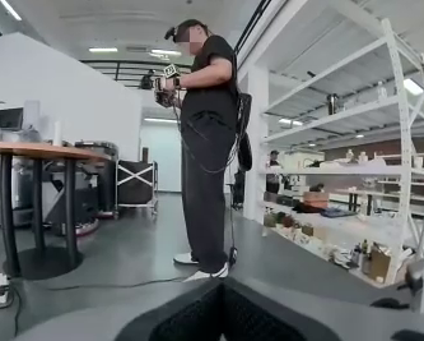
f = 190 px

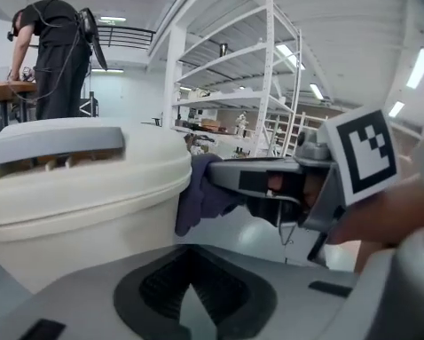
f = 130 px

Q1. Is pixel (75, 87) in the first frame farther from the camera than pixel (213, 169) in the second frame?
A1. Yes.

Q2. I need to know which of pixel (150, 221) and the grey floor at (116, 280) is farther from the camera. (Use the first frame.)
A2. Pixel (150, 221).

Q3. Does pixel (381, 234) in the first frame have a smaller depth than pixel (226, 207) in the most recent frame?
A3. No.

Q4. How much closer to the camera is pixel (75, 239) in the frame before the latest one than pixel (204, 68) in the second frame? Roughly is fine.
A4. 0.4 meters.

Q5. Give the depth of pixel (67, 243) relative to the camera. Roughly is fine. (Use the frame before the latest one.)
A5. 1.1 meters.

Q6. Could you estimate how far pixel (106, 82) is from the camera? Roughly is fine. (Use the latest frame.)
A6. 3.5 meters.

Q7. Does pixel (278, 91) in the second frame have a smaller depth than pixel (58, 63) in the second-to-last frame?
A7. Yes.

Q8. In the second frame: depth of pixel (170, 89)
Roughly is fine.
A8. 2.2 meters.

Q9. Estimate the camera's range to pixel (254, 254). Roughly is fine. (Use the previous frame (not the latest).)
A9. 1.5 meters.

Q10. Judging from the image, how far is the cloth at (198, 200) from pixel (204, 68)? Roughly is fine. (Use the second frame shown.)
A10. 1.9 meters.

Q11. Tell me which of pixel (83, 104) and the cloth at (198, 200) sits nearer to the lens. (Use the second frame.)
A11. The cloth at (198, 200).

